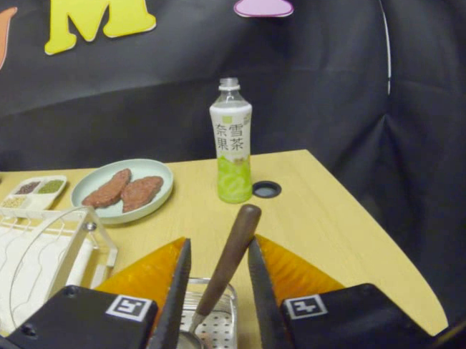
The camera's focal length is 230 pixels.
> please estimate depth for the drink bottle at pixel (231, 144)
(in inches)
12.7 inches.
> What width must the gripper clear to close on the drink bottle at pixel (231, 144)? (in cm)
Somewhere near 5.0 centimetres.
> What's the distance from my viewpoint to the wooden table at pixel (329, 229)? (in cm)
About 28.1 centimetres.
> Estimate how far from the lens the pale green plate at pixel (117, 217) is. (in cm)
The camera is 30.4 centimetres from the pale green plate at pixel (117, 217).
